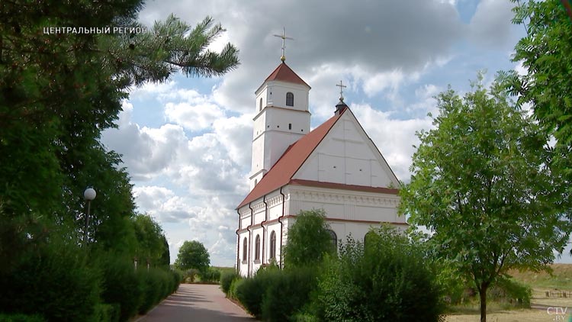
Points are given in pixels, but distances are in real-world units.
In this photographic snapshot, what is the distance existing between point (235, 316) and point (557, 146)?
18.6m

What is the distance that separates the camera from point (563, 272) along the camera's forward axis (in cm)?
6044

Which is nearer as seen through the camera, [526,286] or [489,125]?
[489,125]

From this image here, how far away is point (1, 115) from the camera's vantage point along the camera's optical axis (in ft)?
20.3

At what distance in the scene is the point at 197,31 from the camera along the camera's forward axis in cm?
771

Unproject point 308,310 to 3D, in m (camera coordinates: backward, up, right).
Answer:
(-15.04, -4.37, 0.66)

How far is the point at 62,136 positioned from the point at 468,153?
1314 cm

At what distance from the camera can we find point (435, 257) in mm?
12906

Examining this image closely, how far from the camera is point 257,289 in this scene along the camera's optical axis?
72.4 feet

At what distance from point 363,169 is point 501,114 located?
22.1 m

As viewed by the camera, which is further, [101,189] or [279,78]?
[279,78]

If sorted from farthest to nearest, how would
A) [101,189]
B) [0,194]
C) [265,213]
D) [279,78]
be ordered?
[279,78] > [265,213] > [101,189] > [0,194]

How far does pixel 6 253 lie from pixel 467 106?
37.5 feet

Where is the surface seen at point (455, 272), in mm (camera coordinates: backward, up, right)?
(-12664, -2740, 4190)

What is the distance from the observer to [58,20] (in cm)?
654

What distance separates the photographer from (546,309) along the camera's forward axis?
30.9m

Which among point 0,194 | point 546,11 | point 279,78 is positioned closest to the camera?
point 546,11

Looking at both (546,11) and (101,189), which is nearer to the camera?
(546,11)

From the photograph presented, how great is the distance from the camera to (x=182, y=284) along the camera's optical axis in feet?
258

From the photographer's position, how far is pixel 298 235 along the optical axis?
1122 inches

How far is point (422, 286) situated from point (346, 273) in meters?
1.78

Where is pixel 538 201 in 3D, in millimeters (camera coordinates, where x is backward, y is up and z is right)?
(-11664, -928, 5749)

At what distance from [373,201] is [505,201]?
72.7 feet
